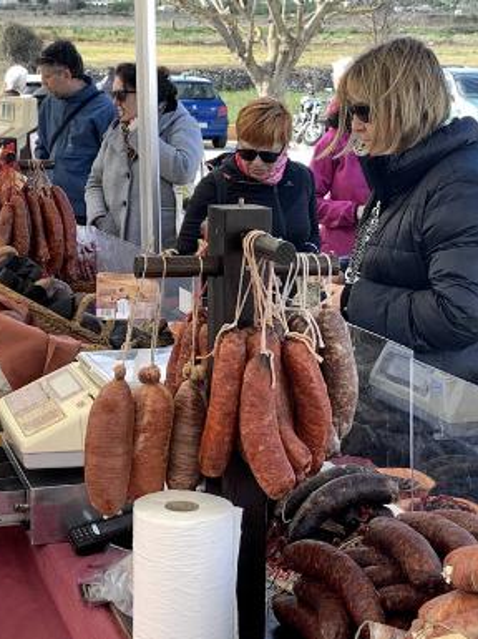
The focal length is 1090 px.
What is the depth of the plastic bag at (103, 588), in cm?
187.3
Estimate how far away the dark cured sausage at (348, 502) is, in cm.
191.9
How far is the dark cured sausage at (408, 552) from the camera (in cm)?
162.5
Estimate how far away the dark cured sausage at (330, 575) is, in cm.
162.3
